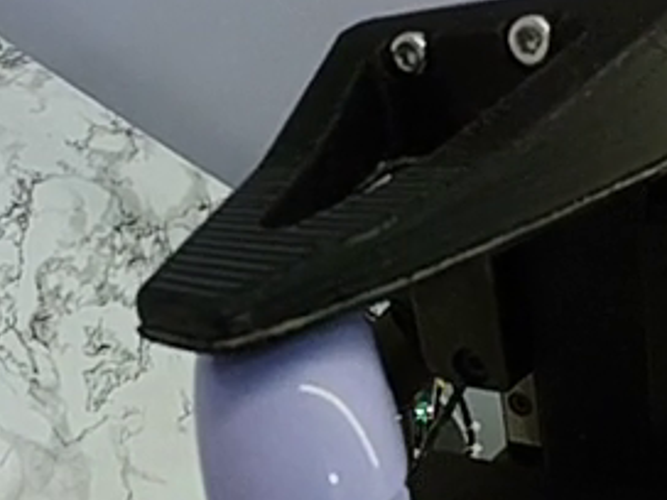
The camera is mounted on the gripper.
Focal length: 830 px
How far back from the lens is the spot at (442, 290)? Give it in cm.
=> 15 centimeters
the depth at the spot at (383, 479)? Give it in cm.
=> 8 centimeters
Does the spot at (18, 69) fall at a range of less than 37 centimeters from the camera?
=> no
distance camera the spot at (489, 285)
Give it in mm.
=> 143 millimeters
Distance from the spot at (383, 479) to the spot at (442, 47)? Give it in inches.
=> 3 inches
